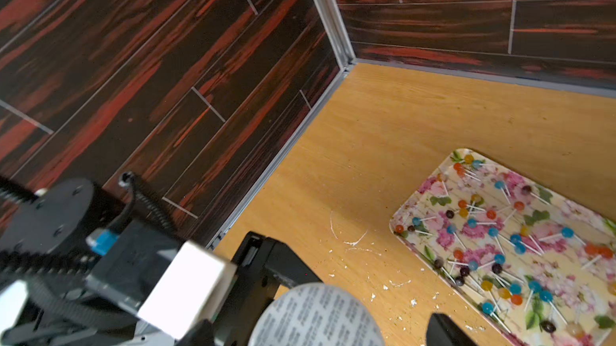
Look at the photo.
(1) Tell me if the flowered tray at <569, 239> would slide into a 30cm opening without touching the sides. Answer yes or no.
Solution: yes
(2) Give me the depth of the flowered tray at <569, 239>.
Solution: approx. 38.9cm
